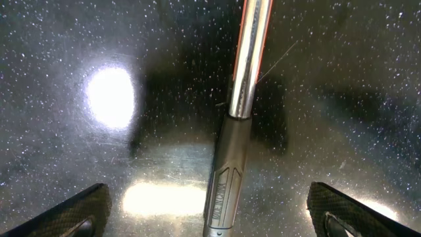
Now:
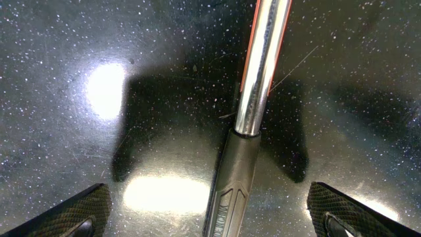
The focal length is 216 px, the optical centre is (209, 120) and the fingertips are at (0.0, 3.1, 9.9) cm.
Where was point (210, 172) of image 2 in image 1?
[209, 156]
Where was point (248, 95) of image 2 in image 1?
[240, 82]
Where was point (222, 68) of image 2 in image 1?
[216, 61]
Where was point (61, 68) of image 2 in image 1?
[77, 64]
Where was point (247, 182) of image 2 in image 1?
[241, 160]
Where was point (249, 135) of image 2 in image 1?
[242, 117]
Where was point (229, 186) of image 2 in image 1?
[226, 165]
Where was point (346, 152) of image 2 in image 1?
[328, 134]
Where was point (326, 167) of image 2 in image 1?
[311, 148]
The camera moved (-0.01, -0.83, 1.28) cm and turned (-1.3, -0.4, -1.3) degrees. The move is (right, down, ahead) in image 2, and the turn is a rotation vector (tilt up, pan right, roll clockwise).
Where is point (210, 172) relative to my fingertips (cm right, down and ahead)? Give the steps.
In image 1: (209, 156)
Lens distortion: small
Corrected for the turn = (209, 156) rotated by (1.3, 0.4, 1.3) degrees = (210, 151)
Shift in y = 151 − 172 = -21 px
Pixels from centre = 151 − 120 = 31 px
Depth = (focal length × move down − pixels from centre × move ahead) / shift = (216 × (-0.83) − 31 × 1.28) / (-21) = (-179.28 − 39.68) / (-21) = -218.96 / (-21) = 10.4 cm
Right of the camera = (x − centre x) × depth / focal length = (210 − 209) × 10.4 / 216 = 0.0 cm
Down from the camera = (y − centre y) × depth / focal length = (172 − 120) × 10.4 / 216 = 2.5 cm
Offset = (right, down, depth) − fingertips = (0.0, 2.5, 10.4) − (0.0, 3.1, 9.9) = (0.0, -0.6, 0.5) cm
Between the fingers? maybe
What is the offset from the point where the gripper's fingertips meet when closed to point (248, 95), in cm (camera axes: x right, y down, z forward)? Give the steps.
In image 1: (240, 82)
Lens distortion: small
Corrected for the turn = (240, 82) rotated by (1.3, 0.4, 1.3) degrees = (243, 78)
Shift in y = 78 − 95 = -17 px
Pixels from centre = 78 − 120 = -42 px
Depth = (focal length × move down − pixels from centre × move ahead) / shift = (216 × (-0.83) − (-42) × 1.28) / (-17) = (-179.28 − (-53.76)) / (-17) = -125.52 / (-17) = 7.4 cm
Right of the camera = (x − centre x) × depth / focal length = (248 − 209) × 7.4 / 216 = 1.3 cm
Down from the camera = (y − centre y) × depth / focal length = (95 − 120) × 7.4 / 216 = -0.9 cm
Offset = (right, down, depth) − fingertips = (1.3, -0.9, 7.4) − (0.0, 3.1, 9.9) = (1.3, -4.0, -2.5) cm
Between the fingers? no
